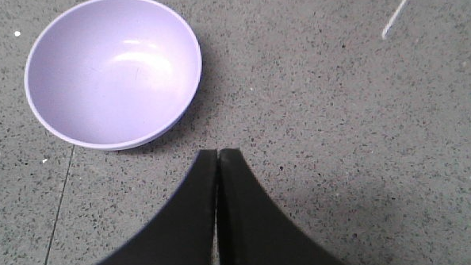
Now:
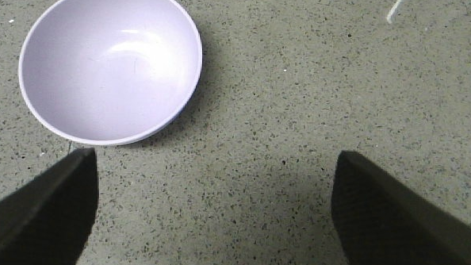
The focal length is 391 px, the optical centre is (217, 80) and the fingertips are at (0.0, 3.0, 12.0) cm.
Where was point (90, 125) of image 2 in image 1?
[94, 131]
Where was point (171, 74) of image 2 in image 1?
[171, 83]
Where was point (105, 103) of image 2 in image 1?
[108, 110]
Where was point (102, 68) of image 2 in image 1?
[105, 77]
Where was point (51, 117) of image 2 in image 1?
[55, 123]
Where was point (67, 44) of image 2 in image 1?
[72, 55]
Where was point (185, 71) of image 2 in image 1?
[185, 80]
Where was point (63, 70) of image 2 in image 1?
[67, 79]
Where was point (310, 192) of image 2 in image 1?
[307, 197]
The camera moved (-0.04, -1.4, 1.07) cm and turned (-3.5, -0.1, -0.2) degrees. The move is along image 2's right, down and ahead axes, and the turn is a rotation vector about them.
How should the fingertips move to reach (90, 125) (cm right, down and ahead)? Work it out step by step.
In image 1: (94, 131)
Lens distortion: small
Corrected for the turn = (94, 131) rotated by (3.5, 0.1, 0.2) degrees = (95, 106)
Parallax in y = 106 − 125 = -19 px
Pixels from centre = 106 − 80 = 26 px
Depth = (focal length × move down − pixels from centre × move ahead) ÷ parallax = (391 × (-1.4) − 26 × 1.07) ÷ (-19) = (-547.4 − 27.82) ÷ (-19) = -575.22 ÷ (-19) = 30.3 cm
Right of the camera = (x − centre x) × depth ÷ focal length = (90 − 217) × 30.3 ÷ 391 = -9.8 cm
Down from the camera = (y − centre y) × depth ÷ focal length = (125 − 80) × 30.3 ÷ 391 = 3.5 cm
From the fingertips = (right, down, depth) − fingertips = (-9.8, 3.5, 30.3) − (0.0, 3.0, 12.0) = (-9.8, 0.5, 18.3) cm
Would the fingertips close on that exact spot? no
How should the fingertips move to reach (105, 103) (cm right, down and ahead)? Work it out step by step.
In image 1: (108, 110)
Lens distortion: small
Corrected for the turn = (108, 110) rotated by (3.5, 0.1, 0.2) degrees = (109, 86)
Parallax in y = 86 − 103 = -17 px
Pixels from centre = 86 − 80 = 6 px
Depth = (focal length × move down − pixels from centre × move ahead) ÷ parallax = (391 × (-1.4) − 6 × 1.07) ÷ (-17) = (-547.4 − 6.42) ÷ (-17) = -553.82 ÷ (-17) = 32.6 cm
Right of the camera = (x − centre x) × depth ÷ focal length = (105 − 217) × 32.6 ÷ 391 = -9.3 cm
Down from the camera = (y − centre y) × depth ÷ focal length = (103 − 80) × 32.6 ÷ 391 = 1.9 cm
From the fingertips = (right, down, depth) − fingertips = (-9.3, 1.9, 32.6) − (0.0, 3.0, 12.0) = (-9.3, -1.1, 20.6) cm
Would the fingertips close on that exact spot? no
